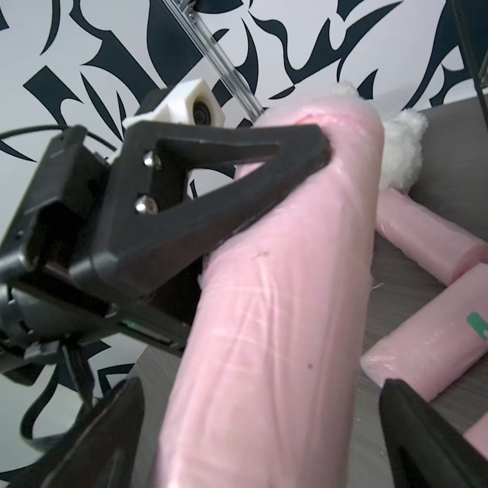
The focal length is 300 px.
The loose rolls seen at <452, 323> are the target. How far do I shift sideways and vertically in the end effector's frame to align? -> 0.146 m to the right, 0.085 m down
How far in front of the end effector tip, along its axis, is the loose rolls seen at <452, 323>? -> 0.119 m
